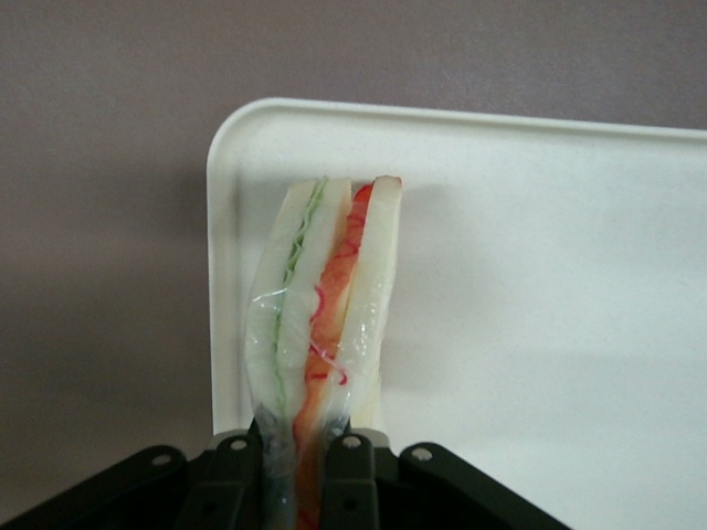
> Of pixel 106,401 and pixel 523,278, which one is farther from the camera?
pixel 106,401
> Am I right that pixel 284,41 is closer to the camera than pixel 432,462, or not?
no
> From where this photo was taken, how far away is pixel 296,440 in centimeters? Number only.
12.4
